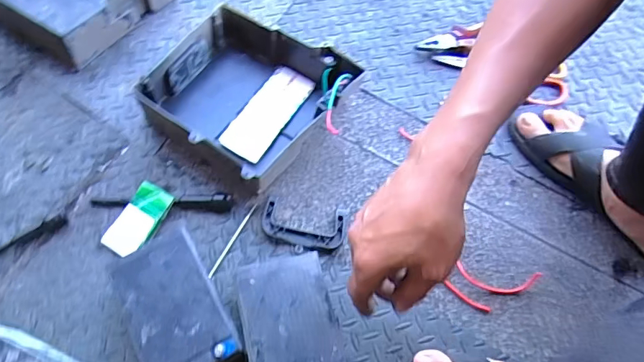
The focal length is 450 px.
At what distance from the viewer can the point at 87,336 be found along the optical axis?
53.5 centimetres

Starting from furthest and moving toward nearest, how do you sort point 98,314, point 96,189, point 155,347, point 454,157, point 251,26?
point 251,26
point 96,189
point 98,314
point 155,347
point 454,157

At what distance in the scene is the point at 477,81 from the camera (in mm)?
347

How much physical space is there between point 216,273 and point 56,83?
1.377ft

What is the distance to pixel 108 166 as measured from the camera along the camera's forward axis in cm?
62.2

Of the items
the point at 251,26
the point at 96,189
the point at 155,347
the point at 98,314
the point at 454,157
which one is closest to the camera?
the point at 454,157

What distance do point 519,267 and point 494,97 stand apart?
0.369 metres

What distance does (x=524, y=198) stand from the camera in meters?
0.675

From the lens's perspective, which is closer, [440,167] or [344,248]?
[440,167]

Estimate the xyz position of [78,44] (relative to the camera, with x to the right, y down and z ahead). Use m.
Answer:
(-0.391, -0.218, 0.648)

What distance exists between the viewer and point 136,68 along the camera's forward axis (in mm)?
699

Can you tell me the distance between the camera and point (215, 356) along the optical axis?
1.504 feet

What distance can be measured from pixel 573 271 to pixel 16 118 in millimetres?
827

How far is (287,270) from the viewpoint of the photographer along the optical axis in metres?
0.498

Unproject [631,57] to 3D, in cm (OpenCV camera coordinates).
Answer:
(47.0, -19.5, 75.8)

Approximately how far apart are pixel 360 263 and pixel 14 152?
560 millimetres

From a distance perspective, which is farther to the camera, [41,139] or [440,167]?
[41,139]

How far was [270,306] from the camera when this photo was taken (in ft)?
1.579

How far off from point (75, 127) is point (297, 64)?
364 mm

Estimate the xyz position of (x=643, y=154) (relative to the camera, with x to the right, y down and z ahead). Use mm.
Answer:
(330, -31, 525)

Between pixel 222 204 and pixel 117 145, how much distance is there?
188 millimetres

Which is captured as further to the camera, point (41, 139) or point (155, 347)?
point (41, 139)

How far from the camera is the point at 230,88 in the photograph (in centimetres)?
69.8
